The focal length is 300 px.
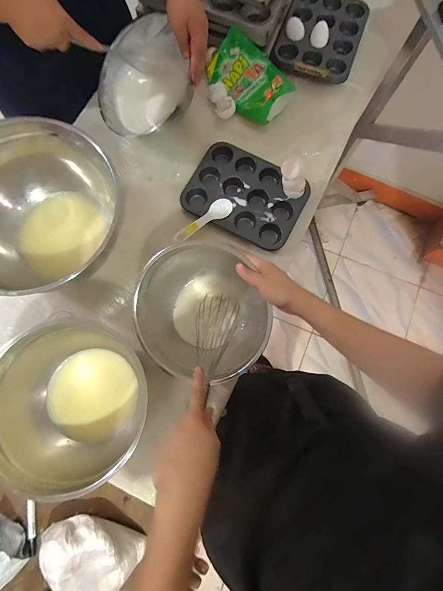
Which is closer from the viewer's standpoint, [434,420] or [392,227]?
[434,420]

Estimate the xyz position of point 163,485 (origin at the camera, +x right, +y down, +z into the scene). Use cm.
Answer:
(-5.7, 18.8, 29.5)

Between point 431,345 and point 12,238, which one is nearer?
point 12,238

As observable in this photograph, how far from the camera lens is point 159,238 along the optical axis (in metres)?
0.67

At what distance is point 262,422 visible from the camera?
42.9 cm

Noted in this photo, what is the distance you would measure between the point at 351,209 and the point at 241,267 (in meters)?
1.21

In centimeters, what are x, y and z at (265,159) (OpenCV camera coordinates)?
(10.0, -31.1, 68.3)

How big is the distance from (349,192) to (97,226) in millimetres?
1118

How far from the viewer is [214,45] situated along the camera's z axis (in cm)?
69.3

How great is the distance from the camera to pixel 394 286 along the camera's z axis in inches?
54.22

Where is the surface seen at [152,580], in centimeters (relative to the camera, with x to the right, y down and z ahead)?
(-5.8, 24.0, 25.1)

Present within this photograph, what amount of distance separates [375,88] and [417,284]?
918 mm

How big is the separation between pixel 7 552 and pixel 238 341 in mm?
596

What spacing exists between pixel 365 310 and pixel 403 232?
418 millimetres

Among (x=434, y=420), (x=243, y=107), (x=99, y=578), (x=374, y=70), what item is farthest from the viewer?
(x=374, y=70)

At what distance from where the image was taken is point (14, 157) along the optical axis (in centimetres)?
50.5

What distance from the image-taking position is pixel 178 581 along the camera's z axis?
0.849 feet

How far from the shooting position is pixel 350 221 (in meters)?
1.43

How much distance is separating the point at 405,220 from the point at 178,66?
1.21 m

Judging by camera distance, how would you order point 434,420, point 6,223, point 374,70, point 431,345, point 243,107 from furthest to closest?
1. point 431,345
2. point 374,70
3. point 243,107
4. point 6,223
5. point 434,420

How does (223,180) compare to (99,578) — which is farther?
(223,180)

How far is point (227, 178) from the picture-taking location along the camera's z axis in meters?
0.66

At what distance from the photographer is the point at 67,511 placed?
0.62 metres
